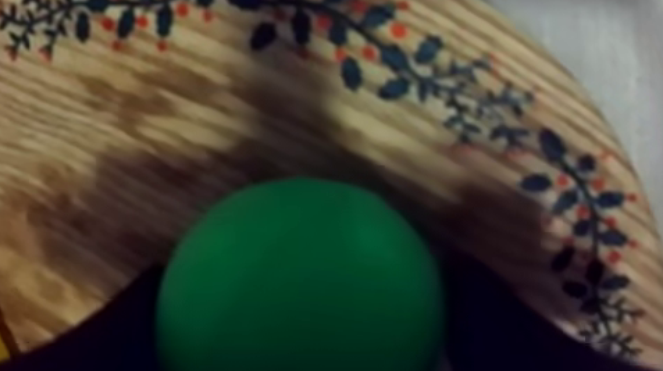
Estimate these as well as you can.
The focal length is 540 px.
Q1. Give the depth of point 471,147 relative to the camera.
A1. around 123 millimetres

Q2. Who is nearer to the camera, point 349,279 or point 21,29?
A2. point 349,279

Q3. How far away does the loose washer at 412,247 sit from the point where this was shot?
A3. not visible

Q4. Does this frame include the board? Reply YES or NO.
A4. YES

